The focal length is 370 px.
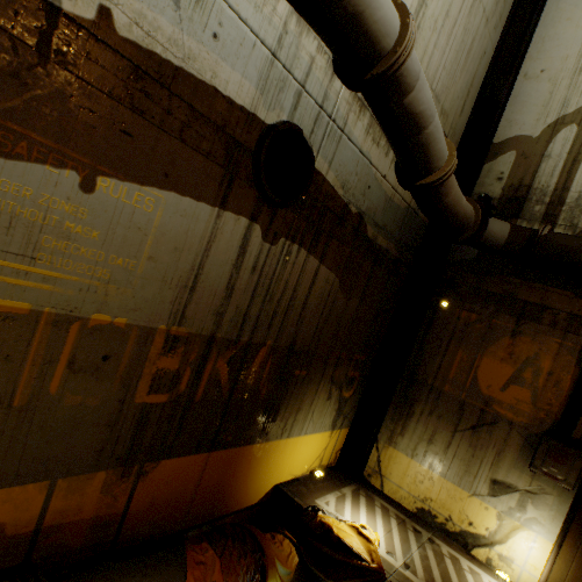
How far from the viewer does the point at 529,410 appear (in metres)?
5.40

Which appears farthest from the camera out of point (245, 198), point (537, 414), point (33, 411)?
point (537, 414)

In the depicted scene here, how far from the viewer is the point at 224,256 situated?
12.1 ft

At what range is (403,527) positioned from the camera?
216 inches

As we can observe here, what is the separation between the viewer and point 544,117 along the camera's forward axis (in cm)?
621

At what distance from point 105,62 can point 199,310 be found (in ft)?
6.66

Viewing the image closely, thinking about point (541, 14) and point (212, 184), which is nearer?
point (212, 184)

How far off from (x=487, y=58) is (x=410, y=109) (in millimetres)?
4931

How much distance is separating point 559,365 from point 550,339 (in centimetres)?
40

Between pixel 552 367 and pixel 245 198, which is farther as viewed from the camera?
pixel 552 367

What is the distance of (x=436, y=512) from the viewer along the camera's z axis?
5858 mm

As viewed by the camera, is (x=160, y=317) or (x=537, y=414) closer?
(x=160, y=317)

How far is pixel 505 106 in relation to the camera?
261 inches

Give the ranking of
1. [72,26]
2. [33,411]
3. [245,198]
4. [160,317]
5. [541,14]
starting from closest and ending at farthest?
[72,26]
[33,411]
[160,317]
[245,198]
[541,14]

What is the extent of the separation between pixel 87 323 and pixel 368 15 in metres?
2.94

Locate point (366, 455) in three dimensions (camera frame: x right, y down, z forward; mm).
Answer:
(1392, 3047, 6623)

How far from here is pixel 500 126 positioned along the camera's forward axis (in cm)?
663

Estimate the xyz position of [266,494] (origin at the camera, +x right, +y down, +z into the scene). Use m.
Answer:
(-0.37, 3.07, 5.45)

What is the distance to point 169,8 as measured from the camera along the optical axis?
2775mm

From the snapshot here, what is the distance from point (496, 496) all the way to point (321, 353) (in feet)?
11.5

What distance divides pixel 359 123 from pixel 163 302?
3.18 meters

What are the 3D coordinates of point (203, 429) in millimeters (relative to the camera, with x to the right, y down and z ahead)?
(-974, 1561, 4139)

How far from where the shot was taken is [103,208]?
2807 mm
